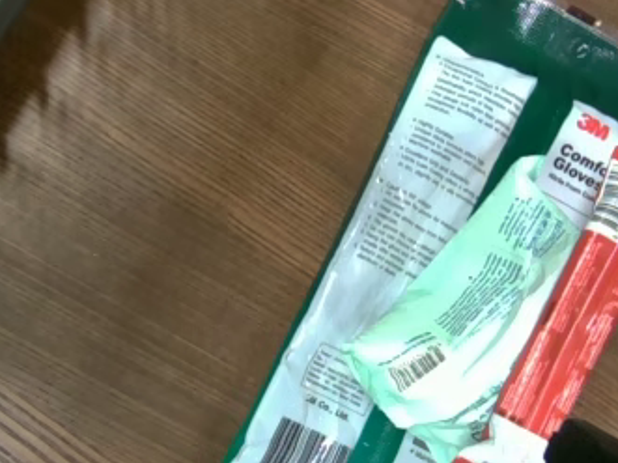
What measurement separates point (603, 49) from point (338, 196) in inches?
5.89

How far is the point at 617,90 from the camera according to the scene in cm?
31.5

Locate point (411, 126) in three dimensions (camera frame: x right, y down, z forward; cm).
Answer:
(4.7, -4.9, 29.1)

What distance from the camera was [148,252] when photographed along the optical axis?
0.280 metres

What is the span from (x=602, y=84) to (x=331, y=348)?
7.23 inches

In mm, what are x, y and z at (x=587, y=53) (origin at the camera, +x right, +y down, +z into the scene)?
(134, -87, 315)

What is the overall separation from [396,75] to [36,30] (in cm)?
17.7

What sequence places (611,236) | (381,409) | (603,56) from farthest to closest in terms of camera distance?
(603,56) → (381,409) → (611,236)

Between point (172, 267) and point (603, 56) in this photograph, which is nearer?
point (172, 267)

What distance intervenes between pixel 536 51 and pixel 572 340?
5.56 inches

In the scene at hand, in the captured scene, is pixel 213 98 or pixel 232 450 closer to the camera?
pixel 232 450

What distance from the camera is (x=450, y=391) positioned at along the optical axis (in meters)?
0.253

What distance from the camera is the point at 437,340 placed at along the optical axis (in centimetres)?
25.5

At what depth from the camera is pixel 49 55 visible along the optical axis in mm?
279

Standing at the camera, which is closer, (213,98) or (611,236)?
(611,236)

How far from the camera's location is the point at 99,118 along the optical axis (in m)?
0.281

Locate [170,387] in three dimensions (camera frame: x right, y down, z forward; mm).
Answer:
(-65, 73, 277)

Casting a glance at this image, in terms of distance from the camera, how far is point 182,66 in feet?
0.950

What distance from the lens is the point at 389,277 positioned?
281 mm

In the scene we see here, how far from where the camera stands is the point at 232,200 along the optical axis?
0.289 m

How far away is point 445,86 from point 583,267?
0.337 feet

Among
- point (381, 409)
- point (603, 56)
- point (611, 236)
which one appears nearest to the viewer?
point (611, 236)

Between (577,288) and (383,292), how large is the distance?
7.7cm
